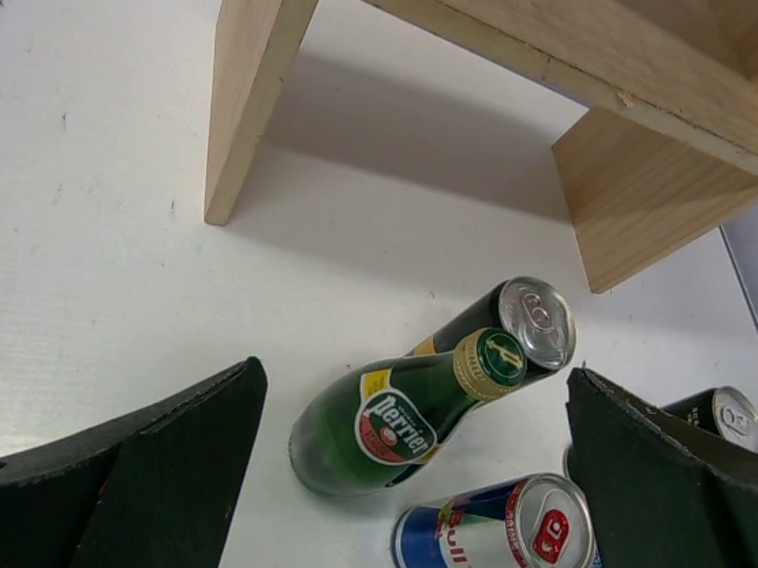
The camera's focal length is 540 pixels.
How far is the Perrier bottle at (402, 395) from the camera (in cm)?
26.5
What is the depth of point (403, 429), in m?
0.247
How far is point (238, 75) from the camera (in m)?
0.312
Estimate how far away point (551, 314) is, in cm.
29.8
